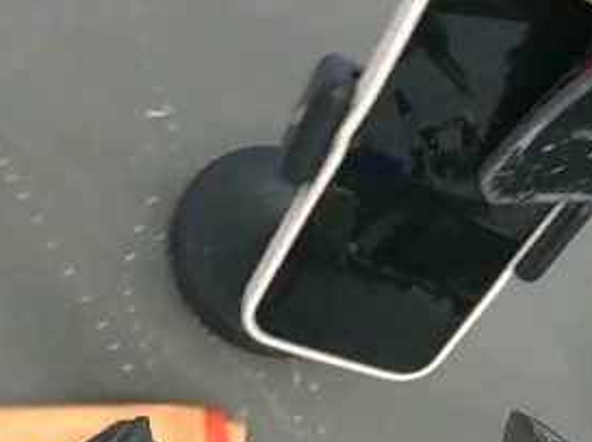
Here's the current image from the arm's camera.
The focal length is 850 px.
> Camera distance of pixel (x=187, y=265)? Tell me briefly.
The range from the camera to pixel (x=187, y=265) is 414 millimetres.
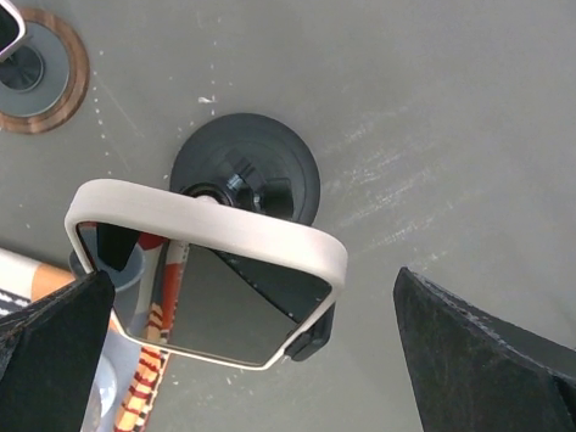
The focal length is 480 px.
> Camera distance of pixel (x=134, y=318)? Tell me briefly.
The range from the camera to pixel (x=134, y=318) is 193 millimetres.
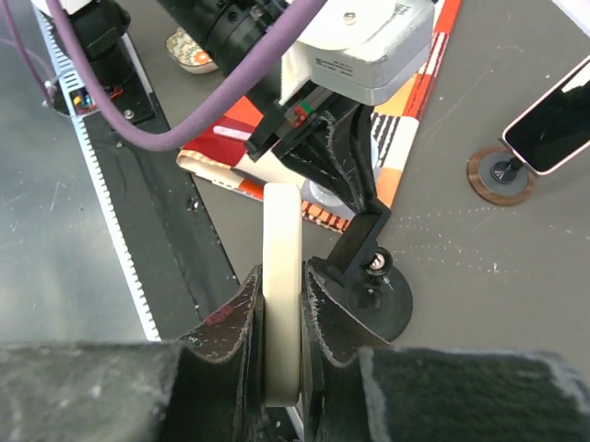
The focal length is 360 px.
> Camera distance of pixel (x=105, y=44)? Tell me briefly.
The range from the camera to pixel (x=105, y=44) is 475 millimetres.
